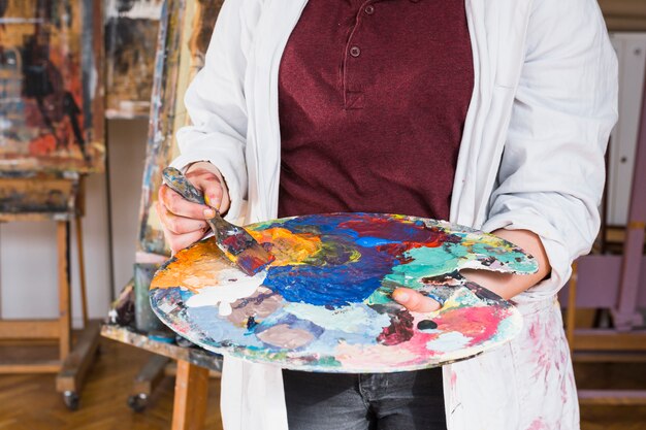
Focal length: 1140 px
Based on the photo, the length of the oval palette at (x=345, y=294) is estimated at 0.4 m.
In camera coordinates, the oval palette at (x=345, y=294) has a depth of 1.2 m.
